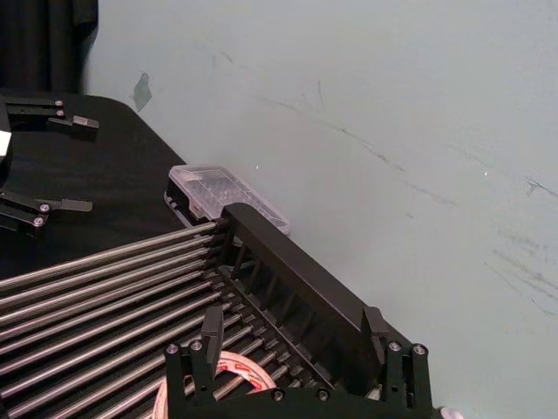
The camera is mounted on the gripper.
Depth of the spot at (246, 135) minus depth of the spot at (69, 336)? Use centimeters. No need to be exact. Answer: by 22 cm
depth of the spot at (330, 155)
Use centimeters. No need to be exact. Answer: It's 39 cm away.
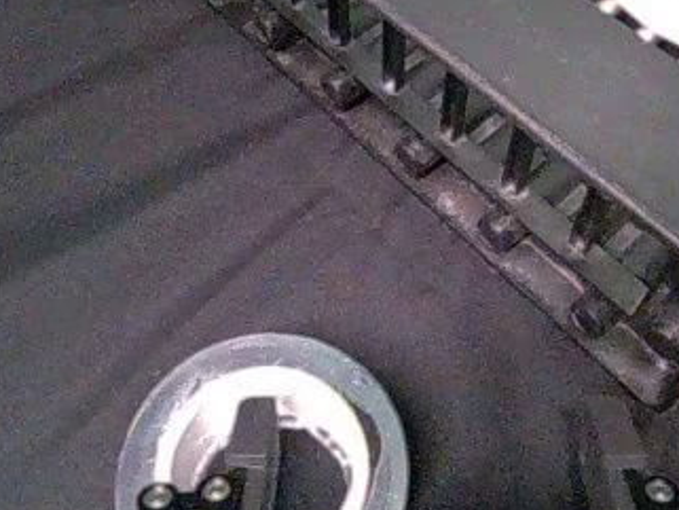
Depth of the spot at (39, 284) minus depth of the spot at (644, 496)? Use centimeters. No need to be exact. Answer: by 7 cm
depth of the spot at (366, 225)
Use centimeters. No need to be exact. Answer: It's 23 cm away.
